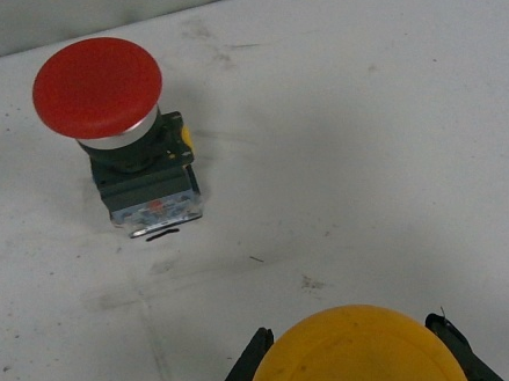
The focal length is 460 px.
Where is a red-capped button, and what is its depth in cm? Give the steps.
Location: (97, 86)
Edges: (34, 97), (160, 79)
Size in the image = √((160 − 34)² + (97 − 79)²) = 127 px
Real size ≈ 3.7 cm
Distance = focal length × real size / size in the image = 460 × 3.7 / 127 = 13.4 cm
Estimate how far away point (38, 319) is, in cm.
18.2
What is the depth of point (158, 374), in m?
0.173
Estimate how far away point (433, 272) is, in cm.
19.1
